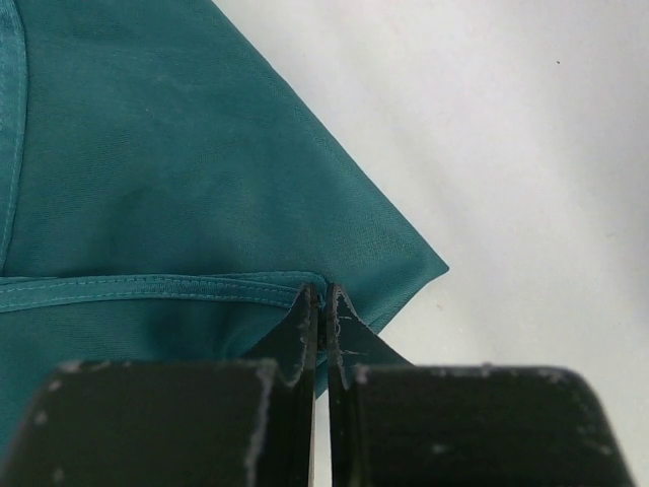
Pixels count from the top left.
Depth reading at point [327, 187]? Roughly 5.6 inches from the viewpoint.
How far is point [314, 33] from me, looking through this camera? The camera is 5.8 inches from point [314, 33].
how about point [576, 169], is it farther than 2.8 inches from the camera
(Y/N) Y
Depth-wise, how much farther is point [642, 295] than point [264, 307]? Roughly 1.3 inches.
Please tell me the depth of point [494, 268] as seen from the camera. It's roughly 6.3 inches from the lens.
depth from camera for point [117, 294] I'd say 5.3 inches.
how far apart point [576, 169] and point [117, 294] ~7.4 inches
